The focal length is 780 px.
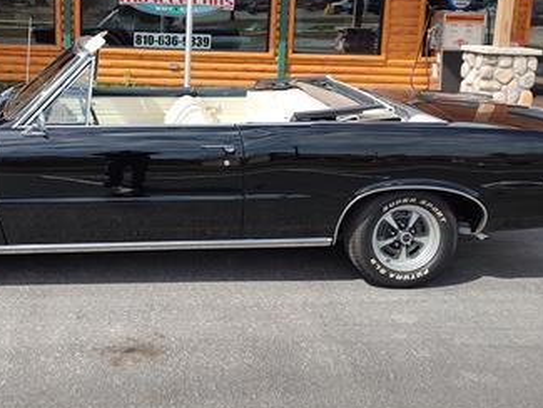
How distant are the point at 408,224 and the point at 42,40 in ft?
31.0

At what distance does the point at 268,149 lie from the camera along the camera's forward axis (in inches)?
179

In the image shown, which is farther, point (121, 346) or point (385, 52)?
point (385, 52)

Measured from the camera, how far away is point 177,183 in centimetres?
446

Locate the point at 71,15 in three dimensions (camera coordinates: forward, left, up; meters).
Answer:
(12.39, 3.30, 3.10)

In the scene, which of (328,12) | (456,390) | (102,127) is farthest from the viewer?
(328,12)

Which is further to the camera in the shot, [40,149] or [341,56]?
[341,56]

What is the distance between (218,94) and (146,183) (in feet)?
5.46

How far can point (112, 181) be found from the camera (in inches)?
172

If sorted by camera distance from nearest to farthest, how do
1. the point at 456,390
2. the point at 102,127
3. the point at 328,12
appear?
the point at 456,390 < the point at 102,127 < the point at 328,12

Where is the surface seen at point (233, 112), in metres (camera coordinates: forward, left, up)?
(5.63, 0.28, 0.66)

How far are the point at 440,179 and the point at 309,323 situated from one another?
48.3 inches

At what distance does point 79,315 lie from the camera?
418cm

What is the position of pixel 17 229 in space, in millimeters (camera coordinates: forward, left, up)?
(4362, 1463, -152)

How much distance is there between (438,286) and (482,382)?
1.27 metres

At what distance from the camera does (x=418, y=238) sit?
496cm

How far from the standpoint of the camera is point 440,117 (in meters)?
5.00

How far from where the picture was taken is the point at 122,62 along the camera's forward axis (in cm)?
1272

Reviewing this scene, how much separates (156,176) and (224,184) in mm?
406

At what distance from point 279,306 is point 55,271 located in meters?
1.44

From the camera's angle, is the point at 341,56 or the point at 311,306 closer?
the point at 311,306

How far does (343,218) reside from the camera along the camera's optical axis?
4.80 metres

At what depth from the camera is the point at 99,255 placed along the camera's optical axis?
5140 millimetres
